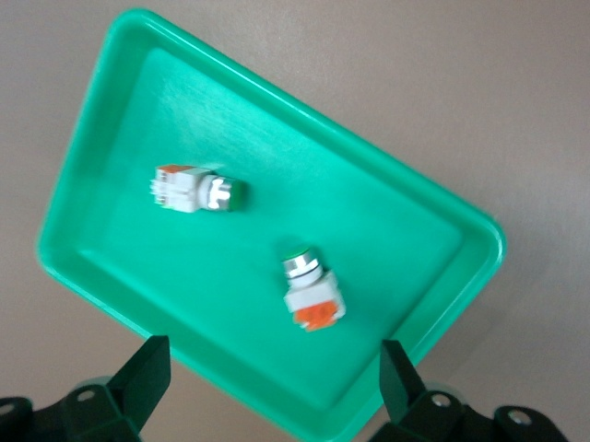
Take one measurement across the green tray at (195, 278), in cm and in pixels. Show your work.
Real span ≈ 33.3 cm
Edge pixels: (74, 132), (429, 348)
Span in pixels = √((429 − 74)² + (348 − 132)²) = 416 px
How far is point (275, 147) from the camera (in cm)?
28.6
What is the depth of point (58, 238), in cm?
33.0
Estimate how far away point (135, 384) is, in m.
0.119
